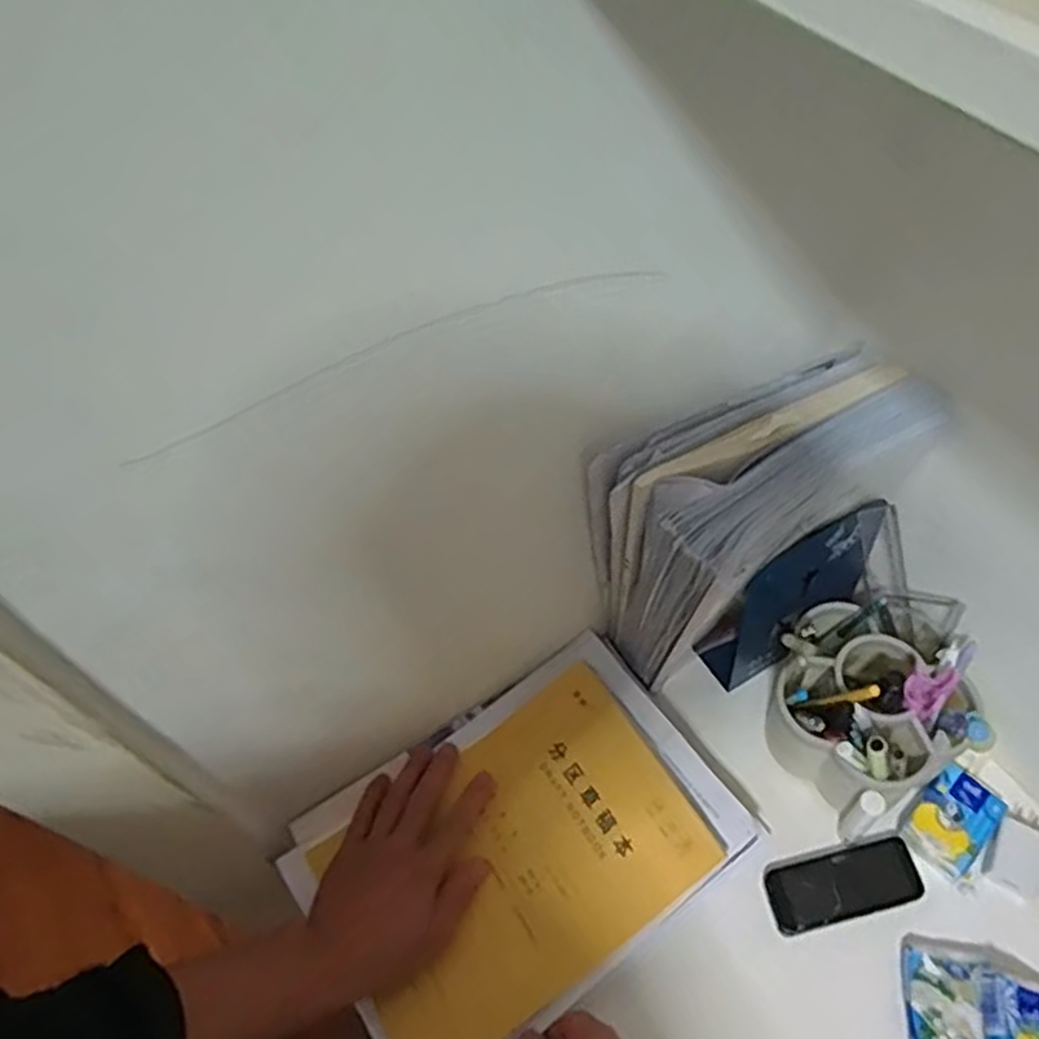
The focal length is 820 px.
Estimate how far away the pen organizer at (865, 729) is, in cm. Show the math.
Edge pixels: (883, 593), (885, 828)
Physical size parallel to the image plane ≈ 18.6 cm
Apparent size = √((885 - 883)² + (828 - 593)²) = 235 px
Distance = focal length · physical size / apparent size = 820 · 18.6 / 235 = 64.9 cm
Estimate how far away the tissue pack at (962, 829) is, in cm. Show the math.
Edge pixels: (982, 783), (926, 861)
Physical size parallel to the image plane ≈ 7.7 cm
Apparent size = √((982 - 926)² + (861 - 783)²) = 96 px
Distance = focal length · physical size / apparent size = 820 · 7.7 / 96 = 65.8 cm
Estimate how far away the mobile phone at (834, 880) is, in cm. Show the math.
Edge pixels: (769, 905), (914, 864)
Physical size parallel to the image plane ≈ 11.7 cm
Apparent size = √((914 - 769)² + (905 - 864)²) = 151 px
Distance = focal length · physical size / apparent size = 820 · 11.7 / 151 = 63.5 cm
